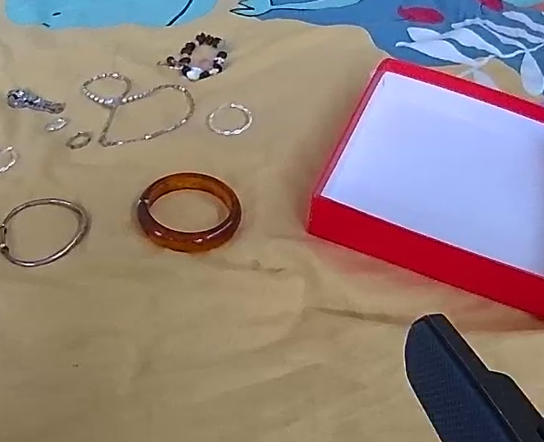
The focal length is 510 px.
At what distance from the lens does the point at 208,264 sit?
335 mm

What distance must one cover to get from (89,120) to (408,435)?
0.374m

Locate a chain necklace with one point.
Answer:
(143, 111)

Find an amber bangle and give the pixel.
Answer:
[190,211]

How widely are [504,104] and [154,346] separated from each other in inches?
14.64

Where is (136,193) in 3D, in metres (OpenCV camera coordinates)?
(-0.104, -0.021, 0.379)

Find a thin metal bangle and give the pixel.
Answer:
(44, 232)

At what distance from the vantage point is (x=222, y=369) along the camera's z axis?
0.926 feet

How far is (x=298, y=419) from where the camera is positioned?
0.861ft

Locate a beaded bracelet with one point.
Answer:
(198, 59)

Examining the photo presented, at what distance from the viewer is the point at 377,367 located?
284 mm

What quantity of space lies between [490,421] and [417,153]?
0.373m

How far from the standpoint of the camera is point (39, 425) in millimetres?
242

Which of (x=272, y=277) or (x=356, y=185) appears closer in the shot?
(x=272, y=277)

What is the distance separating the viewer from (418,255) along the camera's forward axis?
325mm

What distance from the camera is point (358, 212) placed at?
1.067 ft

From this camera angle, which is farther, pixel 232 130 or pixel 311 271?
pixel 232 130

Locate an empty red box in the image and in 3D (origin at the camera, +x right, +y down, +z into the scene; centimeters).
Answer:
(459, 185), at (15.7, -2.6, 40.2)

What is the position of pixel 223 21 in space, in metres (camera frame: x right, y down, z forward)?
(-0.055, -0.240, 0.577)

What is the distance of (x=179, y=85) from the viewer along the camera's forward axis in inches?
18.86

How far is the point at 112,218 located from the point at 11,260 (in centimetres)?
8.1

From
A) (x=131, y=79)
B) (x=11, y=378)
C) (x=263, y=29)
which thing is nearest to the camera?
(x=11, y=378)
